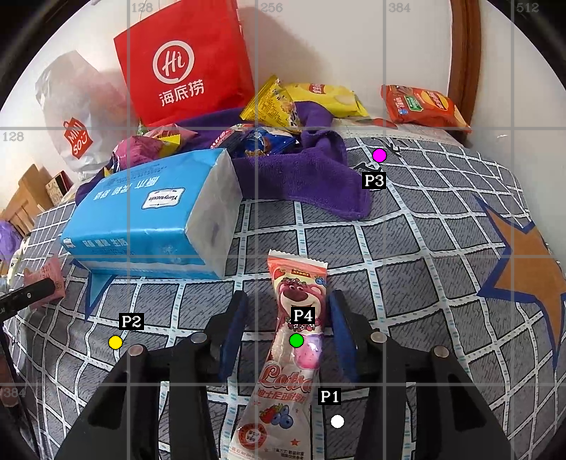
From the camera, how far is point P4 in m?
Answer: 0.096
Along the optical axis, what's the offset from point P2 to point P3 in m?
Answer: 0.109
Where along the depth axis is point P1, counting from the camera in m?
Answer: 0.076
